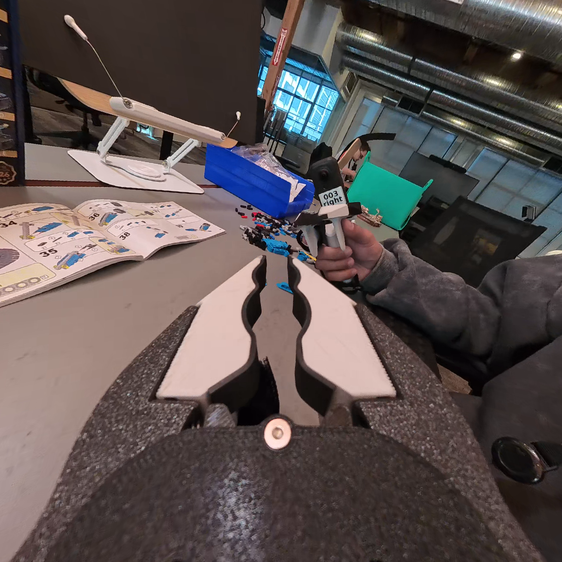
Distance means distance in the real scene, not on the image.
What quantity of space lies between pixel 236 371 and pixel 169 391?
0.018 m

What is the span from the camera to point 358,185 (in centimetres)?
143.8

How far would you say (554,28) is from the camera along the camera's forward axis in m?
2.220

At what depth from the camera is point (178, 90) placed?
417 millimetres

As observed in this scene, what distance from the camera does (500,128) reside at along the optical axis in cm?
439.2

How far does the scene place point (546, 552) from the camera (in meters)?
0.161

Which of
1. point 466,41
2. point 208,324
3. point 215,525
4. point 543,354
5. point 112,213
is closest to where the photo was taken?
point 215,525

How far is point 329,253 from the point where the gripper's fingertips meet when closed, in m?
0.220

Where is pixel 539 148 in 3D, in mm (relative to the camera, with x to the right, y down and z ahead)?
(5054, -2600, 4619)

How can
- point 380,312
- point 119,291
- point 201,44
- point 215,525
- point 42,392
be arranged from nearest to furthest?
point 215,525 → point 42,392 → point 119,291 → point 380,312 → point 201,44

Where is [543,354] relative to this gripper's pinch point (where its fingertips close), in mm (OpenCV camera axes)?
(293, 96, 110)

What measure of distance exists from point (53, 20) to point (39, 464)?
0.462 m

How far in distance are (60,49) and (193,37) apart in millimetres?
224

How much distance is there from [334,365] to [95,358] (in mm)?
193

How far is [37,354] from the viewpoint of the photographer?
0.166m

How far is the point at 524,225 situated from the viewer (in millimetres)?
1144

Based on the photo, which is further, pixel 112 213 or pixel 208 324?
pixel 112 213

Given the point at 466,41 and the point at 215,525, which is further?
the point at 466,41

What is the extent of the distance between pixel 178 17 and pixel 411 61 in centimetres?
574.6

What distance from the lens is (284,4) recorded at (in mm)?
4241

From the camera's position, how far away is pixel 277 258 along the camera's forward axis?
44.8cm

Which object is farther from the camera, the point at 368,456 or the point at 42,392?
the point at 42,392

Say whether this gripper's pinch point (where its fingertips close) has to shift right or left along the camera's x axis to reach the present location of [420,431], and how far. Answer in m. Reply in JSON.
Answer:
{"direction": "right", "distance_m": 0.033}

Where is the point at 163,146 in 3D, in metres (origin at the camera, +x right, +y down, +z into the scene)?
(-1.100, -1.259, 2.206)

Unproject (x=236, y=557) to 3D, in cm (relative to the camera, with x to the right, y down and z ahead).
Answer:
(-0.7, 4.3, 3.7)

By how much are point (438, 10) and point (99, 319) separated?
4.211 meters

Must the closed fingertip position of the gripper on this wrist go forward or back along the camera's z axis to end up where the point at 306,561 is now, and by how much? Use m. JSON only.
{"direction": "back", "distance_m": 0.116}
